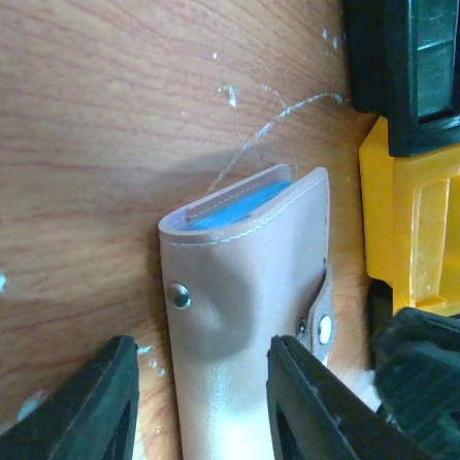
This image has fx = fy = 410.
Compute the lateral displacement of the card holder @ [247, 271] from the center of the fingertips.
1.1 centimetres right.
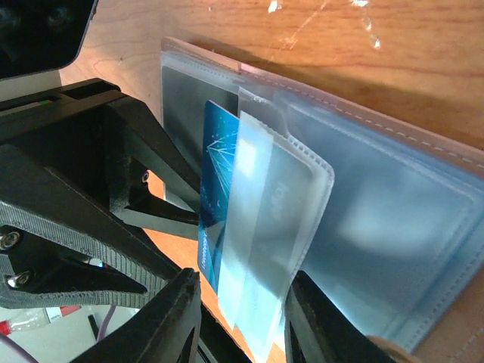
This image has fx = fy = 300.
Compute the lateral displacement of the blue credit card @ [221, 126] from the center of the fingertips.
0.9 centimetres left.
